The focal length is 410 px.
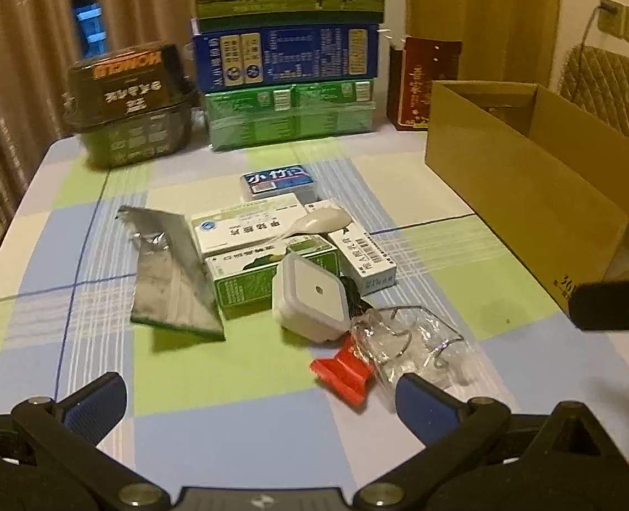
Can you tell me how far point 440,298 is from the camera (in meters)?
0.379

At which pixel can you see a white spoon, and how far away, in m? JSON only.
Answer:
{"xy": [320, 223], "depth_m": 0.405}

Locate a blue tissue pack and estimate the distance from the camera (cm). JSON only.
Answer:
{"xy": [277, 182], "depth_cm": 47.6}

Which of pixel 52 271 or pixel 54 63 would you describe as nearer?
pixel 52 271

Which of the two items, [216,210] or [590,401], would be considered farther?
[216,210]

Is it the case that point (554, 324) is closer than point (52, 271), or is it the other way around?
point (554, 324)

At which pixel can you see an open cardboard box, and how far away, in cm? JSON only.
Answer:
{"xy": [546, 190], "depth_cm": 35.5}

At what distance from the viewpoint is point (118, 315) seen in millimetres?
352

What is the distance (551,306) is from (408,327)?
7.09 inches

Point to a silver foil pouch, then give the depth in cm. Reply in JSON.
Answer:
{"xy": [173, 267], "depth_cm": 33.6}

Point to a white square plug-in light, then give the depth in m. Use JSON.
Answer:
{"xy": [313, 300], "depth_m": 0.316}

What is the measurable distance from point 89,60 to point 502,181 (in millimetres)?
568

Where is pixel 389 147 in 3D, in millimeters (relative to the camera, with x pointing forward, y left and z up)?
(621, -119, 167)

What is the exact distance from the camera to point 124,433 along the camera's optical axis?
26.0 centimetres

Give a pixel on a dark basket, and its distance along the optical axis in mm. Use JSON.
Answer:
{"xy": [132, 106], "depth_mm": 511}

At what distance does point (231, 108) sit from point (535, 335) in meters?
0.485

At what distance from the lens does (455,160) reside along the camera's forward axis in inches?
19.83

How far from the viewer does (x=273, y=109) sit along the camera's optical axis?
58.3 centimetres

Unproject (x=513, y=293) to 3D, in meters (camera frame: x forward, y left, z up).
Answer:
(0.384, -0.203, -0.036)

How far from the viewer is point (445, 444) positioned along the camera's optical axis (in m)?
0.075

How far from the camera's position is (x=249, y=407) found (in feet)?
0.938

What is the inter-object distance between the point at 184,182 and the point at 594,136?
582 millimetres

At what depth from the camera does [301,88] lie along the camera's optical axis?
0.578 meters
